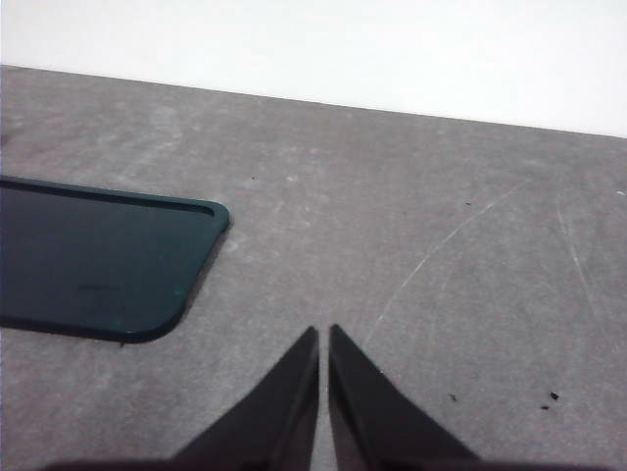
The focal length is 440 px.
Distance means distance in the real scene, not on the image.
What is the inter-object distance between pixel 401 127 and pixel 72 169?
426mm

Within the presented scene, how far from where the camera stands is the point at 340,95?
0.69 m

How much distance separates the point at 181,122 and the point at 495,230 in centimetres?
40.4

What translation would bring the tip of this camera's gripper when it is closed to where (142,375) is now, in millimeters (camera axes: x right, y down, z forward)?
(-100, 48, 122)

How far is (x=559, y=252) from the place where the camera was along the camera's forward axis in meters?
0.40

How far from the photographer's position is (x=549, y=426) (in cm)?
24.3

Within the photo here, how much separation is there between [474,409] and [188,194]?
304 millimetres

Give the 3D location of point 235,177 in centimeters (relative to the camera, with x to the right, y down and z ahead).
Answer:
(-9.0, -6.0, 46.1)

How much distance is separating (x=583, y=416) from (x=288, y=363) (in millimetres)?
230

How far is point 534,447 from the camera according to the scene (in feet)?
0.76

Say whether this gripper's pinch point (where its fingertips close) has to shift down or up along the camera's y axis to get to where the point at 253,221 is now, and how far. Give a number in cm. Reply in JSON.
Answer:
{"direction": "up", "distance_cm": 4.1}

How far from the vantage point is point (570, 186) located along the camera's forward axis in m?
0.52

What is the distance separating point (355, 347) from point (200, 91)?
2.181 ft

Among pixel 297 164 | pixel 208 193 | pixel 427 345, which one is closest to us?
pixel 427 345

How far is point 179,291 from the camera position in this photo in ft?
0.96

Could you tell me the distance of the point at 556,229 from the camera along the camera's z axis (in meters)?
0.43

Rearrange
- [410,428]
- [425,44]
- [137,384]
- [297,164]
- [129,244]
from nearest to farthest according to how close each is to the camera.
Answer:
[410,428] < [137,384] < [129,244] < [297,164] < [425,44]

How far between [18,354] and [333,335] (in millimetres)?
222

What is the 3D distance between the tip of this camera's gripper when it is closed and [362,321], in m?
0.18

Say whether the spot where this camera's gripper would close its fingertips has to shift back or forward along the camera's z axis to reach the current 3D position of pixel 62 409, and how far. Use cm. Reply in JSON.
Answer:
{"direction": "forward", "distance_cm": 10.0}

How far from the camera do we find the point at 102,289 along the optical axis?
29.3cm

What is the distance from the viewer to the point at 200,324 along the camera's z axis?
0.28 meters

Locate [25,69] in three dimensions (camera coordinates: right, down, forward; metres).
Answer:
(-0.467, -0.261, 0.699)

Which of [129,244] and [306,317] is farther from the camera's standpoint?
[129,244]

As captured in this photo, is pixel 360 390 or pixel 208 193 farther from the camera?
pixel 208 193

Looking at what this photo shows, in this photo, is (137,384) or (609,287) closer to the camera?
(137,384)

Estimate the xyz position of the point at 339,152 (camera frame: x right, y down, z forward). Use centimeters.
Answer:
(2.2, -10.1, 54.3)
